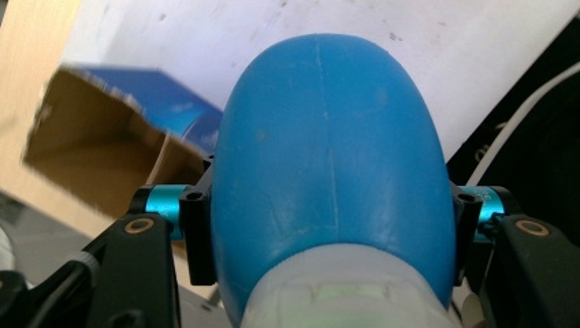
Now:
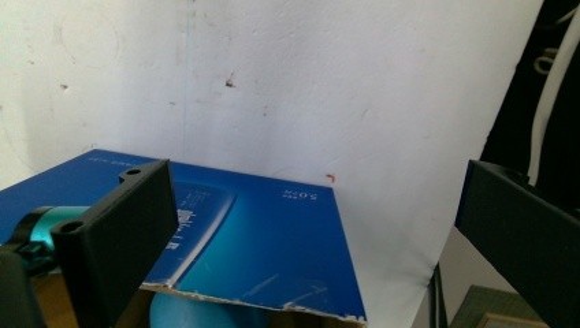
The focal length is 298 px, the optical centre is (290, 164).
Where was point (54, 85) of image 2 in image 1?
[155, 13]
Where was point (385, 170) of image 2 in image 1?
hidden
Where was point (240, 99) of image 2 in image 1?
hidden
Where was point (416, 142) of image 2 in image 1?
hidden
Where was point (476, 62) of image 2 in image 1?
[442, 129]
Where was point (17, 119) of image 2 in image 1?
[113, 24]
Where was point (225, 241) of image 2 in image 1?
hidden
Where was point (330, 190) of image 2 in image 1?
hidden
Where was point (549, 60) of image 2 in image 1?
[484, 149]
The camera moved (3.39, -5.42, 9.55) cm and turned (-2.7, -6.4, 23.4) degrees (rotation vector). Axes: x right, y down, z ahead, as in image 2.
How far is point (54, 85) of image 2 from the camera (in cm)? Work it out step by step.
In image 1: (155, 13)
Lens distortion: small
Without the rotation = (155, 13) rotated by (2.7, 6.4, -23.4) degrees = (141, 62)
Shift in x = 141 - 54 = 87 px
Pixels from centre = 141 - 290 = -149 px
Depth = (focal length * move right - pixels from centre * move ahead) / shift = (298 * 3.39 - (-149) * 9.55) / 87 = (1010.22 - (-1422.95)) / 87 = 2433.17 / 87 = 28.0 cm
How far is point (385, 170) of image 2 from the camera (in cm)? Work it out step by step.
In image 1: hidden, so can't triangulate
Depth by eye ~ 30.3 cm
